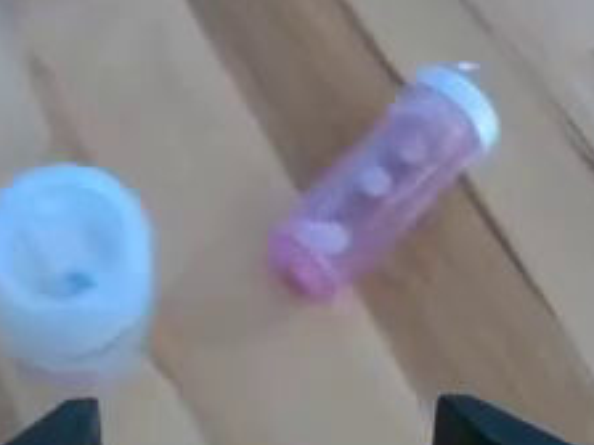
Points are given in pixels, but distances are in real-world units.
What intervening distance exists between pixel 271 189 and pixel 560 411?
0.304 feet

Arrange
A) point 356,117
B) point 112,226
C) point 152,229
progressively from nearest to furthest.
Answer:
point 112,226 < point 152,229 < point 356,117

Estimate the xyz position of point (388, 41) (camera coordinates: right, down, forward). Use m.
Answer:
(0.025, -0.051, 0.252)

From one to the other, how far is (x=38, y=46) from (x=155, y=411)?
0.343 ft

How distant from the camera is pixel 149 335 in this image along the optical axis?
0.208 meters

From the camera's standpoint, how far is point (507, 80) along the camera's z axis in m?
0.255

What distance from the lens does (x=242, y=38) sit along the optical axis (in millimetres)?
243

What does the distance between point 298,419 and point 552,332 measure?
72 mm

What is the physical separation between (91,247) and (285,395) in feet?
0.247

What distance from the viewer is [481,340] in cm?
22.4

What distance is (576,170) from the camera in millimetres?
248

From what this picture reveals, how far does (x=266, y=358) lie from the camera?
8.33 inches

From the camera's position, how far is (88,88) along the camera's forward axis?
229 millimetres

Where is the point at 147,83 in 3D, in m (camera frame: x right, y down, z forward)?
(-0.041, -0.038, 0.233)

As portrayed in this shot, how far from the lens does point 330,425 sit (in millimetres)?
209

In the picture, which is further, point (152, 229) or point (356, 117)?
point (356, 117)

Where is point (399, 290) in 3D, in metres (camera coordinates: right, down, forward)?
(0.026, 0.018, 0.225)

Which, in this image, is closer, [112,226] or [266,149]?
[112,226]

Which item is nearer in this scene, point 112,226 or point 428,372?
point 112,226

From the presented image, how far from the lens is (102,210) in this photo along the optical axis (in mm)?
154

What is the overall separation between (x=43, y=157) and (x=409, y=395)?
0.111 meters

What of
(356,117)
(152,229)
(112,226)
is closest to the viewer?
(112,226)

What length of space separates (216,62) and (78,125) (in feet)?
0.139
